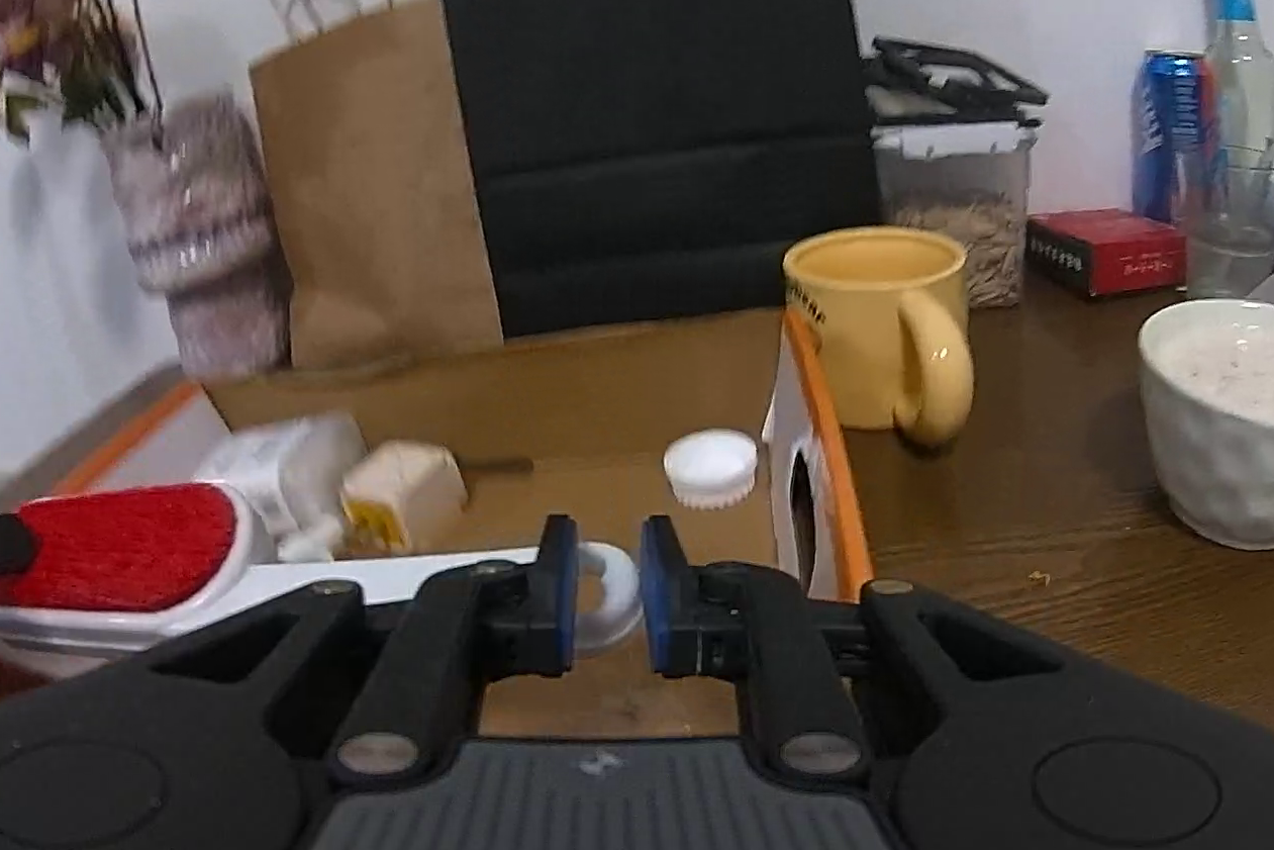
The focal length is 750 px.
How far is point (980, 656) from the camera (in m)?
0.073
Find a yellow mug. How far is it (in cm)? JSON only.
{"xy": [875, 324], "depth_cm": 33.2}
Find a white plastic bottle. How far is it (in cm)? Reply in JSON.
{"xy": [279, 456], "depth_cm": 34.0}
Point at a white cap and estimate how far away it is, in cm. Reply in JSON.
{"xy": [710, 461], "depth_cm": 32.6}
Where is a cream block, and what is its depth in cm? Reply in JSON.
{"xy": [405, 486], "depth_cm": 32.0}
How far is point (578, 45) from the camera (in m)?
0.433
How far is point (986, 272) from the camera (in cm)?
45.0
